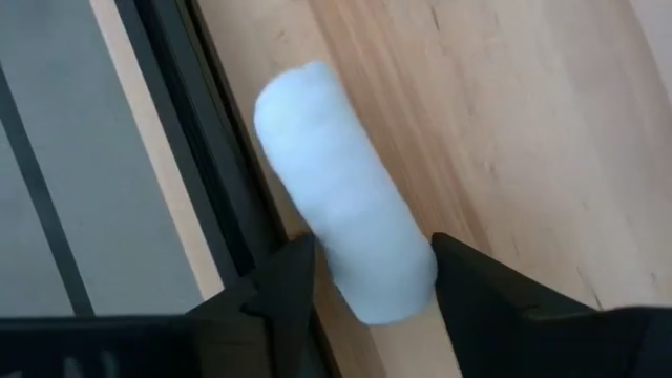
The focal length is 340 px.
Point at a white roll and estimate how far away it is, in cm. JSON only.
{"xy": [343, 238], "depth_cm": 9.4}
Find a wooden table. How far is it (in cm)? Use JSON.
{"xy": [504, 138], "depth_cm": 11.1}
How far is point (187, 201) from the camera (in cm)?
11.0
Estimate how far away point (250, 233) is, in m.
0.10
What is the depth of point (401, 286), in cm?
9.3
